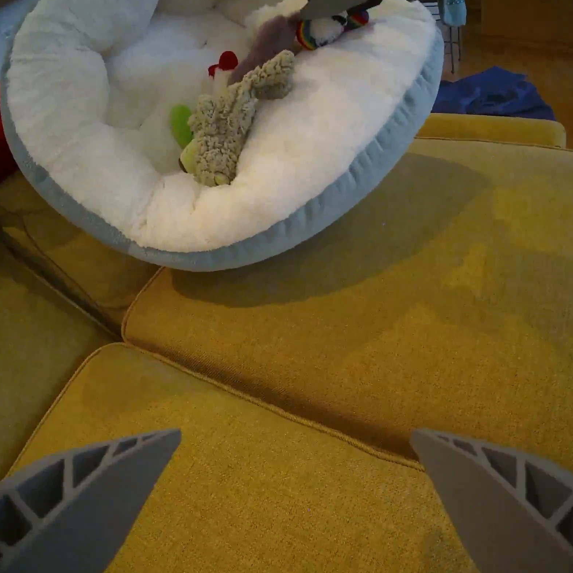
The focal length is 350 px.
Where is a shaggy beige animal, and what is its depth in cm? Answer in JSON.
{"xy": [221, 123], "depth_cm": 31.4}
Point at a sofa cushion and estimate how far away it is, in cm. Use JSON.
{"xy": [493, 299], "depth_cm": 34.6}
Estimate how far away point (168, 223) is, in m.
0.329
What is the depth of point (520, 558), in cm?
6.1
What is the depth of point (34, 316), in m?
0.432
